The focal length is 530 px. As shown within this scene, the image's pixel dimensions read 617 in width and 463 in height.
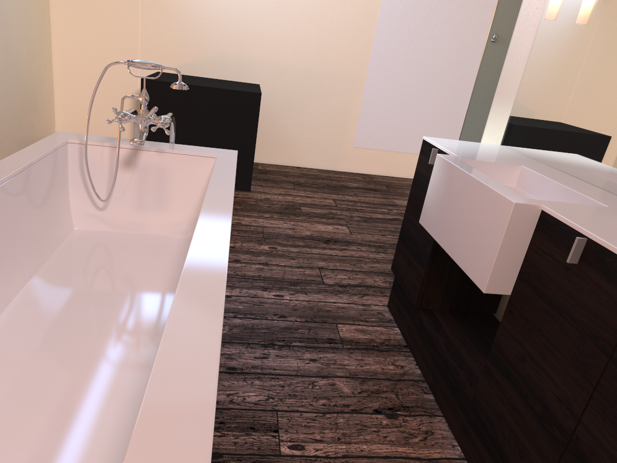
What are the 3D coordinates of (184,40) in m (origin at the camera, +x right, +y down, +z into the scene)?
(-1.12, -1.92, 4.82)

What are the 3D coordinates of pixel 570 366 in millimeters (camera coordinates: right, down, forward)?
(597, 258, 1215)

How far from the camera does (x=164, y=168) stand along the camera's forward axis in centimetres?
234

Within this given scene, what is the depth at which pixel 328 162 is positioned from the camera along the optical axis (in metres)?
5.41

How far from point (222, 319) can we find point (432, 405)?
4.00 feet

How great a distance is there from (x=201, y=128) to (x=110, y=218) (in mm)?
1884

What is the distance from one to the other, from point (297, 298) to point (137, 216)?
845 mm

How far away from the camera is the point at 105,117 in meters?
5.00

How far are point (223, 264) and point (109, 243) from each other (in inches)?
44.9

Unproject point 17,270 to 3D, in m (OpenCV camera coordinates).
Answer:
(-0.96, 0.06, 1.75)

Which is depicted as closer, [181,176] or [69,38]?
[181,176]

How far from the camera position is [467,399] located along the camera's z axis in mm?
1751

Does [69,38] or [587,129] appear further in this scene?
[69,38]

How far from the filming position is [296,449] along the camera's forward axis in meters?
1.68

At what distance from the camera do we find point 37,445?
1.16 metres

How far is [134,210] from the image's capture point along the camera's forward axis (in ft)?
7.73

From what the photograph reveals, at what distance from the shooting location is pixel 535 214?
139 centimetres

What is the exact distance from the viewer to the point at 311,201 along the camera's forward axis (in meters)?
4.28

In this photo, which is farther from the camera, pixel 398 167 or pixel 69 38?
pixel 398 167

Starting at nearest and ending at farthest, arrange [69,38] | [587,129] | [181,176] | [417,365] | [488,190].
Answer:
[488,190]
[587,129]
[417,365]
[181,176]
[69,38]

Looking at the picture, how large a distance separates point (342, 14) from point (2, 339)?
4.32 m

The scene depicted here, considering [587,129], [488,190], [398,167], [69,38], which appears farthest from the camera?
[398,167]

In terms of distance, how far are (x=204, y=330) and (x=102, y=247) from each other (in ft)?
4.47
